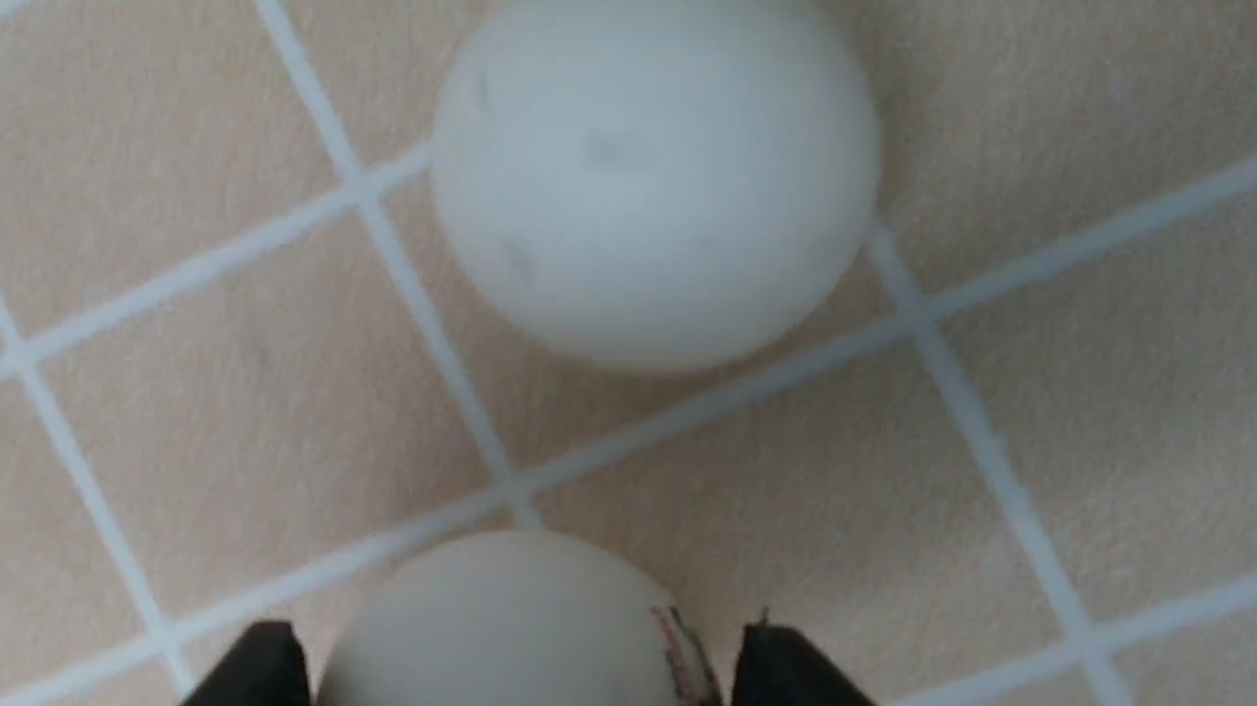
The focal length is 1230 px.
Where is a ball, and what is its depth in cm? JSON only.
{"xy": [657, 123], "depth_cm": 9.4}
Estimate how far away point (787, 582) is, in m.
0.132
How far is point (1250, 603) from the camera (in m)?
0.124
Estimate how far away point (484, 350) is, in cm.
13.6
